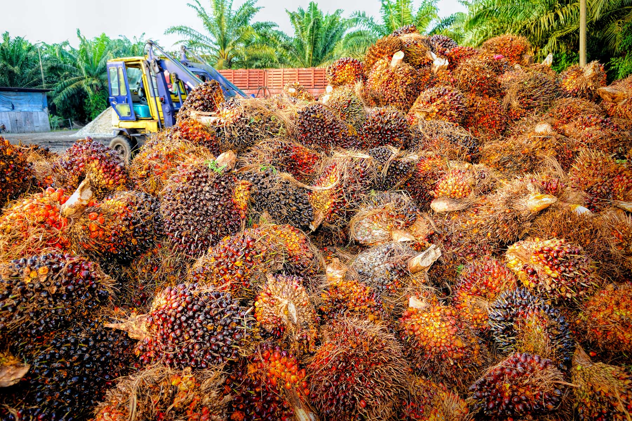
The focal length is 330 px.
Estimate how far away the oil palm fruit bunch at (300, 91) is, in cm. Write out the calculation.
Edge pixels: (283, 91), (317, 98)
Actual span ≈ 41.2 cm
Span in pixels = √((317 - 283)² + (98 - 91)²) = 35 px
Distance from the camera = focal length × actual span / span in pixels = 330 × 41.2 / 35 = 388.5 cm
